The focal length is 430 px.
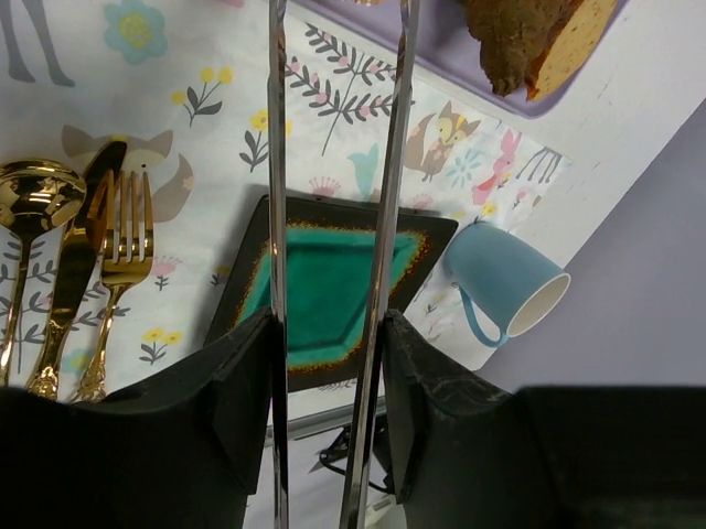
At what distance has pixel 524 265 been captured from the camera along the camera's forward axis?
0.407 m

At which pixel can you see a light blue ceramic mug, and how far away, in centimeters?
(496, 270), 42.0 centimeters

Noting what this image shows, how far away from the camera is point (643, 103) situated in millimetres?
494

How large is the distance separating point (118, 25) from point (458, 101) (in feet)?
0.760

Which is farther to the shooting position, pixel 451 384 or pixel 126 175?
pixel 126 175

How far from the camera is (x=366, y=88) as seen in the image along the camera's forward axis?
0.273 m

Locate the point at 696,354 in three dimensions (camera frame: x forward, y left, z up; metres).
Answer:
(0.646, -0.531, -0.129)

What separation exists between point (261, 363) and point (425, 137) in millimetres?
253

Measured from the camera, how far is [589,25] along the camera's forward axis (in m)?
0.288

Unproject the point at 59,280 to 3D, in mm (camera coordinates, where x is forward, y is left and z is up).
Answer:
(243, 162, -7)

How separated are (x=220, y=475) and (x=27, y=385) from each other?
0.263 m

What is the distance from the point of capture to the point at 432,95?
30.6cm

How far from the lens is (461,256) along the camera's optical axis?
45.2 cm

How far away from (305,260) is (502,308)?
0.655 ft

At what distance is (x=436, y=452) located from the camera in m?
0.067

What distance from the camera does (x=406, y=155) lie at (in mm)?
331

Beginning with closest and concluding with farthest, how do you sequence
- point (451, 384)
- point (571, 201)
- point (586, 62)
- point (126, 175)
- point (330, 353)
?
1. point (451, 384)
2. point (126, 175)
3. point (586, 62)
4. point (330, 353)
5. point (571, 201)

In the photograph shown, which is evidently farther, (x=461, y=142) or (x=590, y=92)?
(x=590, y=92)
